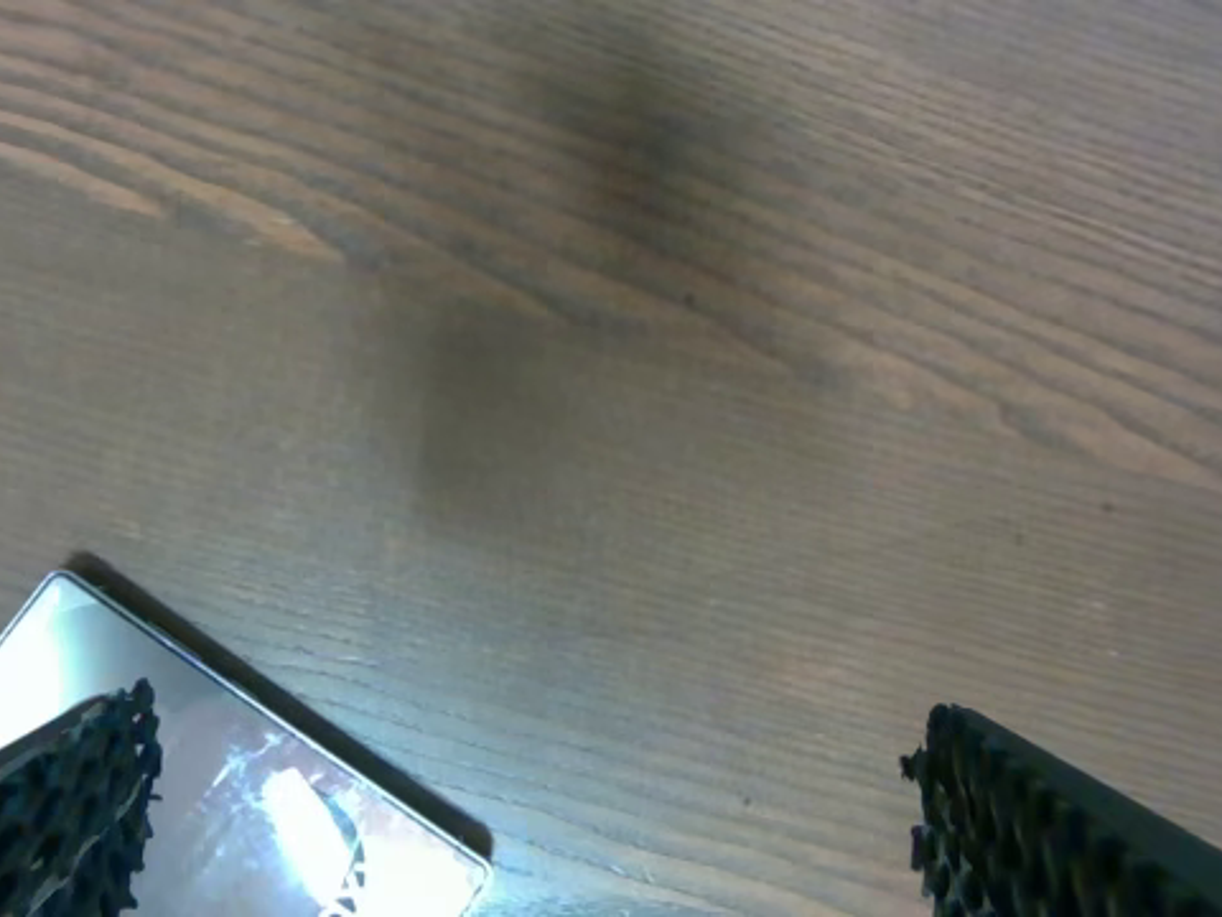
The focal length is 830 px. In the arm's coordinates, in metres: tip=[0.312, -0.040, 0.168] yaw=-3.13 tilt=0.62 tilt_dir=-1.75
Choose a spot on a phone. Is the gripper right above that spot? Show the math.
Phone: pixel (283, 839)
Going straight down, the gripper lands at: (474, 642)
Gap right in the image ≈ -0.056 m
Gap up in the image ≈ -0.058 m
Image right, in the arm's axes = (cos(yaw), sin(yaw)) = (cos(-3.13), sin(-3.13)) = (-1.000, -0.012)
Image up, in the arm's axes = (-sin(yaw), cos(yaw)) = (0.012, -1.000)
Move = gap right · image right + gap up · image up = -0.056 · (-1.000, -0.012) + (-0.058) · (0.012, -1.000) = (0.055, 0.059) m
New position = tip + move = (0.312, -0.040) + (0.055, 0.059) = (0.367, 0.019) m
Length of the move = √(0.055² + 0.059²) = 0.081 m
Lined up (within 0.02 m)? 0.081 ≥ 0.02, so no
